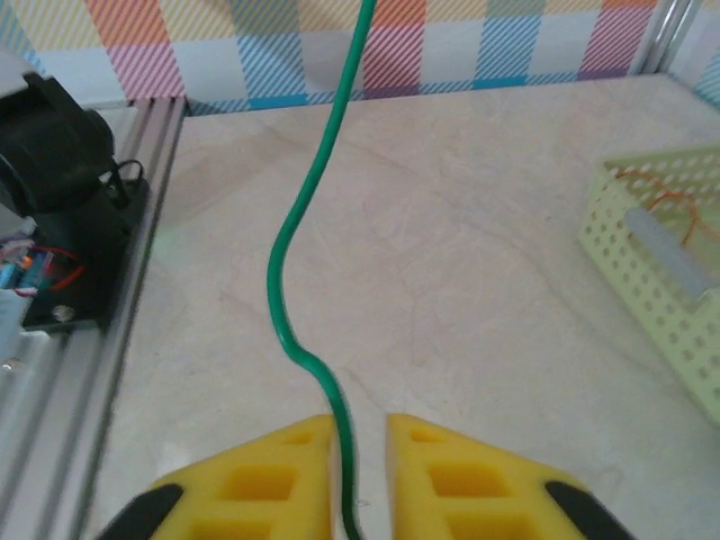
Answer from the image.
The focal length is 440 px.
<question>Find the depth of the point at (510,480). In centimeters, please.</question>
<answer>6.4</answer>
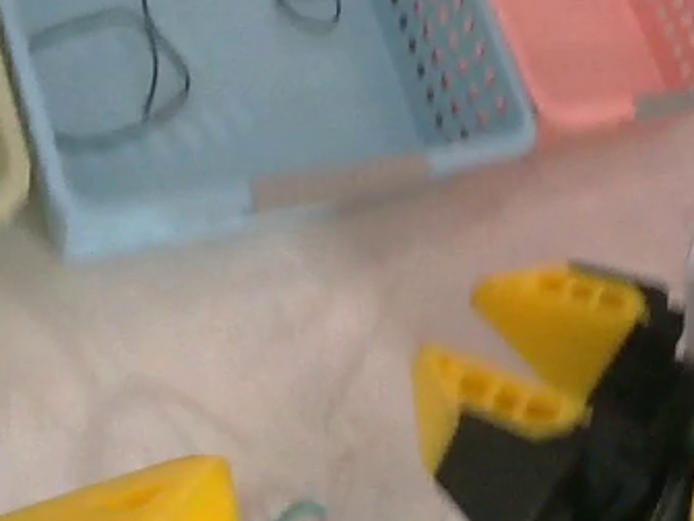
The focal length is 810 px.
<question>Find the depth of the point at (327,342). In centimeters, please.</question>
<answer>38.7</answer>
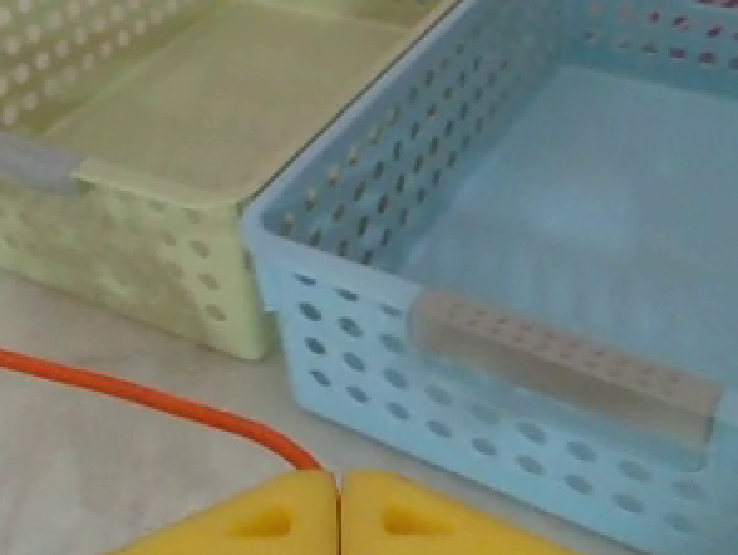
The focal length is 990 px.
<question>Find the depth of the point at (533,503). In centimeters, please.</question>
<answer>31.4</answer>
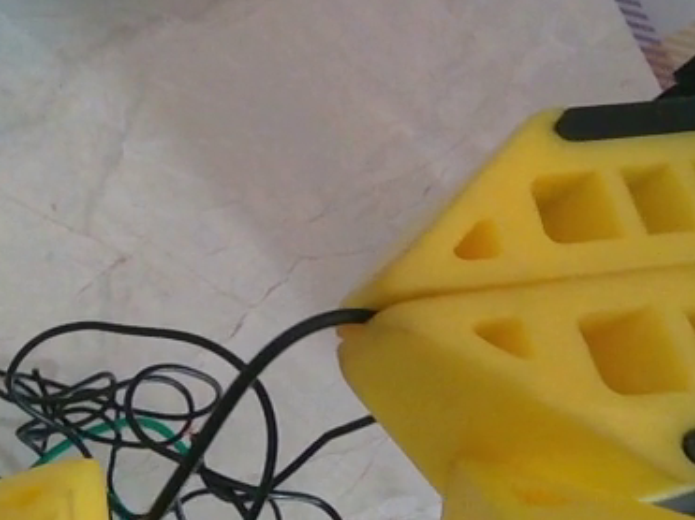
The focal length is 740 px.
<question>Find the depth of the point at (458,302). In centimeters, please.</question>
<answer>8.7</answer>
